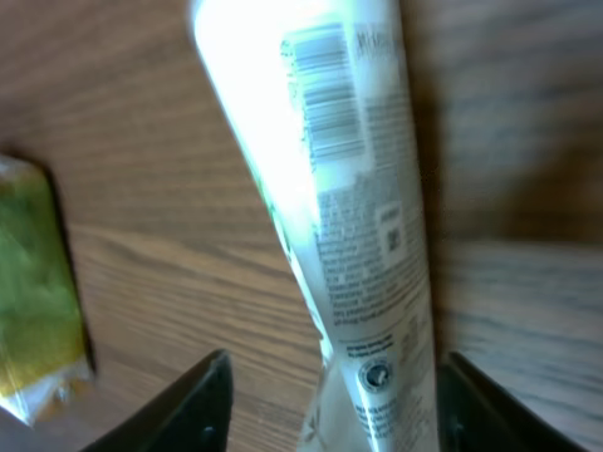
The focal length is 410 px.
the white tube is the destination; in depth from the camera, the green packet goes closer
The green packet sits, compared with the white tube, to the left in the photo.
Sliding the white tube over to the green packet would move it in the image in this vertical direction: down.
